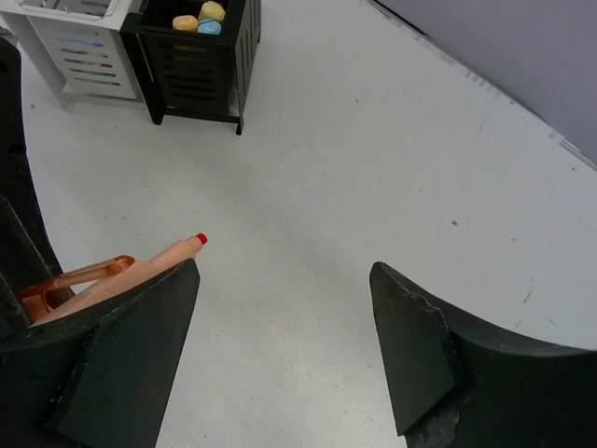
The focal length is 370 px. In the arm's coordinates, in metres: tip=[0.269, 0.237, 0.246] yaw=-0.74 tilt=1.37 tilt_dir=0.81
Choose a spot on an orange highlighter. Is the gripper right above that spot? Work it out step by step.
Orange highlighter: at (183, 249)
Spot straight below the gripper: (269, 355)
Error right in the image ~ -0.041 m
Error up in the image ~ 0.006 m
Image right, in the arm's axes = (cos(yaw), sin(yaw)) = (cos(-0.74), sin(-0.74)) = (0.738, -0.674)
Image up, in the arm's axes = (-sin(yaw), cos(yaw)) = (0.674, 0.738)
Move = error right * image right + error up * image up = -0.041 * (0.738, -0.674) + 0.006 * (0.674, 0.738) = (-0.026, 0.032) m
Goal = tip + move = (0.269, 0.237) + (-0.026, 0.032) = (0.243, 0.269) m
Length of the move = sqrt((-0.026)**2 + 0.032**2) = 0.041 m
Lined up (within 0.02 m)? 0.041 >= 0.02, so no
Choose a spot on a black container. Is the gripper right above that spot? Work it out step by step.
Black container: at (193, 75)
Spot straight below the gripper: (269, 355)
Error right in the image ~ -0.095 m
Error up in the image ~ 0.268 m
Image right, in the arm's axes = (cos(yaw), sin(yaw)) = (cos(-0.74), sin(-0.74)) = (0.738, -0.674)
Image up, in the arm's axes = (-sin(yaw), cos(yaw)) = (0.674, 0.738)
Move = error right * image right + error up * image up = -0.095 * (0.738, -0.674) + 0.268 * (0.674, 0.738) = (0.111, 0.262) m
Goal = tip + move = (0.269, 0.237) + (0.111, 0.262) = (0.380, 0.499) m
Length of the move = sqrt(0.111**2 + 0.262**2) = 0.285 m
Lined up (within 0.02 m)? 0.285 >= 0.02, so no
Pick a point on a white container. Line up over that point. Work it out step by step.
White container: at (69, 37)
Spot straight below the gripper: (269, 355)
Error right in the image ~ -0.213 m
Error up in the image ~ 0.275 m
Image right, in the arm's axes = (cos(yaw), sin(yaw)) = (cos(-0.74), sin(-0.74)) = (0.738, -0.674)
Image up, in the arm's axes = (-sin(yaw), cos(yaw)) = (0.674, 0.738)
Move = error right * image right + error up * image up = -0.213 * (0.738, -0.674) + 0.275 * (0.674, 0.738) = (0.028, 0.347) m
Goal = tip + move = (0.269, 0.237) + (0.028, 0.347) = (0.297, 0.584) m
Length of the move = sqrt(0.028**2 + 0.347**2) = 0.348 m
Lined up before the move (within 0.02 m)? 0.348 >= 0.02, so no
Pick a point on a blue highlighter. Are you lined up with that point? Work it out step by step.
Blue highlighter: at (208, 27)
Spot straight below the gripper: (269, 355)
Error right in the image ~ -0.075 m
Error up in the image ~ 0.273 m
Image right, in the arm's axes = (cos(yaw), sin(yaw)) = (cos(-0.74), sin(-0.74)) = (0.738, -0.674)
Image up, in the arm's axes = (-sin(yaw), cos(yaw)) = (0.674, 0.738)
Move = error right * image right + error up * image up = -0.075 * (0.738, -0.674) + 0.273 * (0.674, 0.738) = (0.129, 0.252) m
Goal = tip + move = (0.269, 0.237) + (0.129, 0.252) = (0.398, 0.489) m
Length of the move = sqrt(0.129**2 + 0.252**2) = 0.283 m
Lined up (within 0.02 m)? 0.283 >= 0.02, so no
